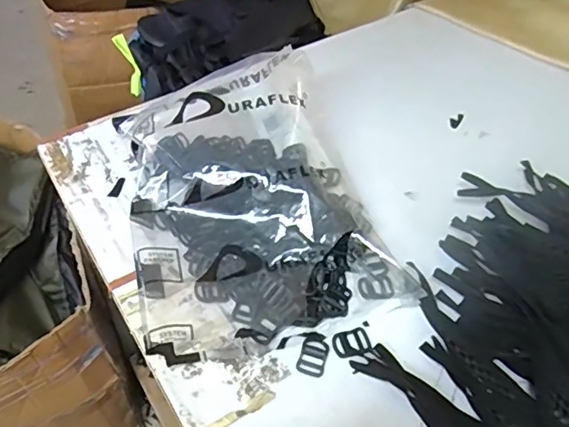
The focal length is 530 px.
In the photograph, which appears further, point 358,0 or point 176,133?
point 358,0

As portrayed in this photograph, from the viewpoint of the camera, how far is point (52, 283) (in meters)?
0.981

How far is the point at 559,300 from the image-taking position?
0.521 meters

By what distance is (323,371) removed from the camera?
1.701 ft

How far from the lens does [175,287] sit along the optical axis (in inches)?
22.26

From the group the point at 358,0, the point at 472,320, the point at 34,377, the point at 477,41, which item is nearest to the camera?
the point at 472,320

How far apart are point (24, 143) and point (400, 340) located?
0.870 meters

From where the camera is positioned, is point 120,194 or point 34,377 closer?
point 120,194

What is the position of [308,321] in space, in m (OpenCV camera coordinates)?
(0.024, 0.110, 0.544)

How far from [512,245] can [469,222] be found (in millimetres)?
49

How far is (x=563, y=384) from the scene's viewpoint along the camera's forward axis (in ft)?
1.555

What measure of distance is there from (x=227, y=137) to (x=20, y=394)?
524 mm

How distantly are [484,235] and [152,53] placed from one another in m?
0.733

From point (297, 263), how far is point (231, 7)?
2.348 feet

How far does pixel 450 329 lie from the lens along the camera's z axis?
1.796 ft

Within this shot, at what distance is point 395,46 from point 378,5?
1.226ft

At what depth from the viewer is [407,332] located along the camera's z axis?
21.55 inches

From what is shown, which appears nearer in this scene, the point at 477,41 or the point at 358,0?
the point at 477,41

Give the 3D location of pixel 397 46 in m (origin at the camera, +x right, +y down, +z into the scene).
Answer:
(0.180, -0.268, 0.866)

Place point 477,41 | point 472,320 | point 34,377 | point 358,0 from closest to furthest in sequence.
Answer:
1. point 472,320
2. point 34,377
3. point 477,41
4. point 358,0

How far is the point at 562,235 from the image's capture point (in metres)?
0.583

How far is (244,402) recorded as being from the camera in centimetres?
49.8

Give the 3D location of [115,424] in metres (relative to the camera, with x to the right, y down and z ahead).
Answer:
(-0.351, 0.440, 1.090)
